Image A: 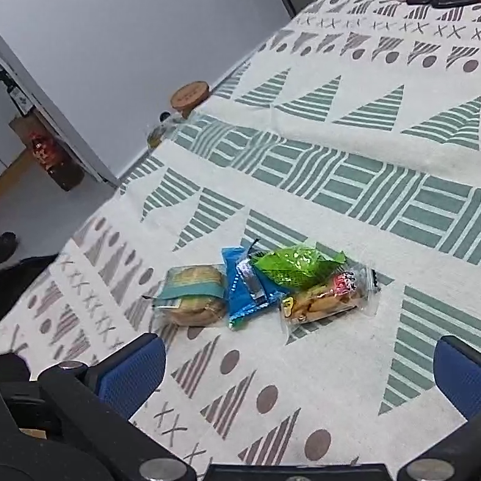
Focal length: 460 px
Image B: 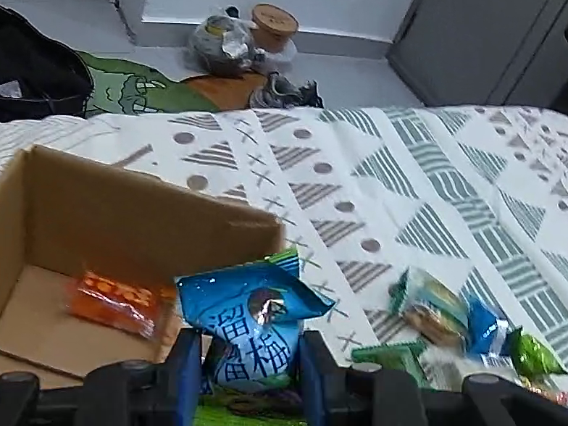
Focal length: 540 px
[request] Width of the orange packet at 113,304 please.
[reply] The orange packet at 113,304: about 1.1in.
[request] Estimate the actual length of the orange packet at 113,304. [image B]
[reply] Maybe 2.2in.
